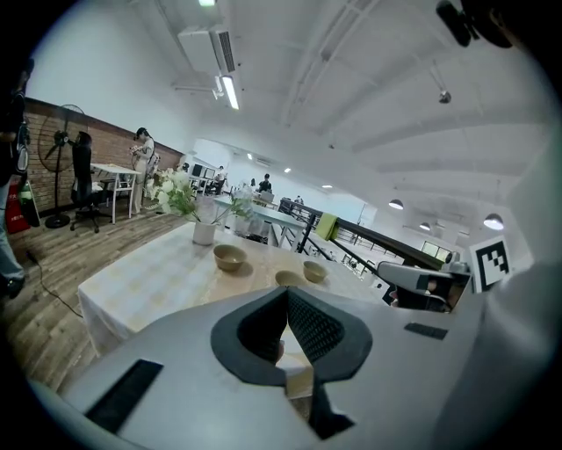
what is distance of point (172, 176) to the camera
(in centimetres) Approximately 35.3 cm.
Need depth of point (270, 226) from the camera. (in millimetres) Close to 3863 mm.
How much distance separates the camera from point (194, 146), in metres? Close to 3.526 m.
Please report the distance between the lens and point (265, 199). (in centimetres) Roughly 402.4 cm.
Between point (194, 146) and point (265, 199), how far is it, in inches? Best guess: 119.2 in.
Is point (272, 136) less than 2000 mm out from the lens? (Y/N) N
